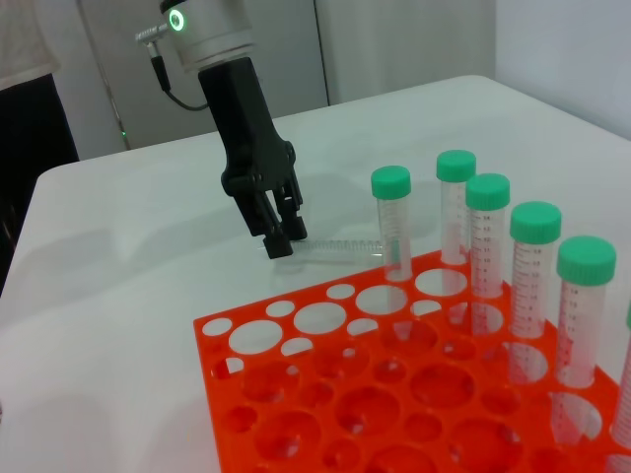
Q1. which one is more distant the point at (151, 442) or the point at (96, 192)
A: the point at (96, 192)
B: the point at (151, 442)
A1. A: the point at (96, 192)

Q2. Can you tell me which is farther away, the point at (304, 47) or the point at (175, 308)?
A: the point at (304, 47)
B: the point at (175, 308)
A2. A: the point at (304, 47)

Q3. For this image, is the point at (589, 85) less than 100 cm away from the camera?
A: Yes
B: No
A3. A: Yes

